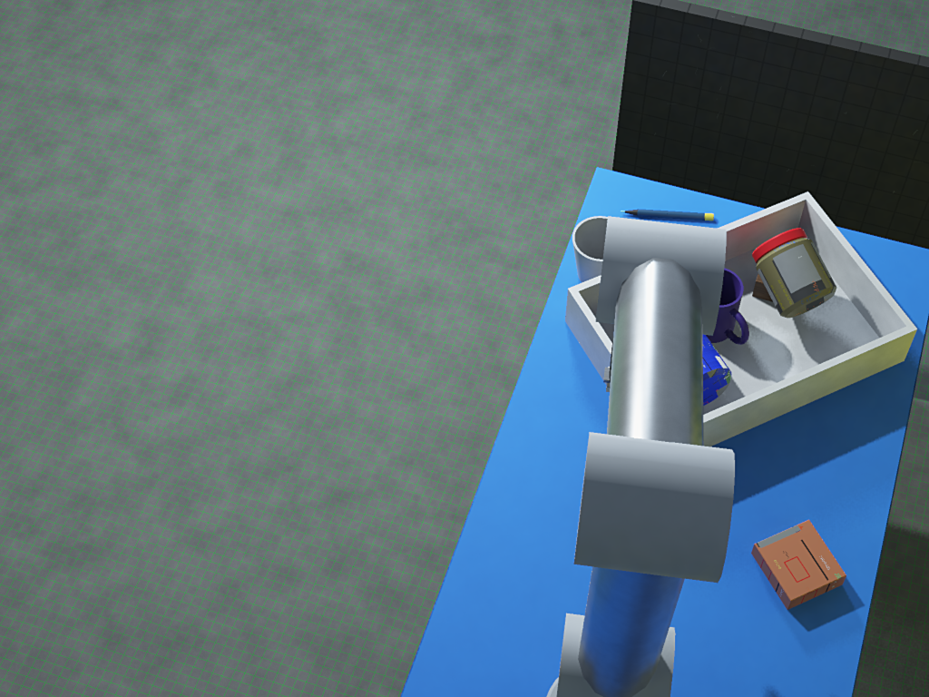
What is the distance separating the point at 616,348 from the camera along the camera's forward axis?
1445mm

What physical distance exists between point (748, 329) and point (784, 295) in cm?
6.6

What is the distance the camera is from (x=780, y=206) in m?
2.17

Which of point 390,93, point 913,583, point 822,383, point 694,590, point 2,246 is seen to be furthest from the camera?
point 390,93

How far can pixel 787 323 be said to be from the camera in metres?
2.15

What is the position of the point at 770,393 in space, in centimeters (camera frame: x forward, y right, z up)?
(200.0, 39.1, -5.7)

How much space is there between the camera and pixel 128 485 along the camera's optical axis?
107.33 inches

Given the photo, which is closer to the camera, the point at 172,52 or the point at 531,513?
the point at 531,513

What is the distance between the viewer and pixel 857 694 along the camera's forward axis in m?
2.51

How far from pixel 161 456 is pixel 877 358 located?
1.29m

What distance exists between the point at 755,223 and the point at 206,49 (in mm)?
1559

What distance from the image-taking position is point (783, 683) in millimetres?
1859

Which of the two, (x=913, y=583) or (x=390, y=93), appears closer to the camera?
(x=913, y=583)

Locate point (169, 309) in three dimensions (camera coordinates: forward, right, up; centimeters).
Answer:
(293.8, -55.3, 7.4)

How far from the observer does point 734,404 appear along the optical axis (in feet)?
6.53

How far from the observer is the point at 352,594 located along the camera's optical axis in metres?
2.61

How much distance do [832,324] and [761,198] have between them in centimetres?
43.5
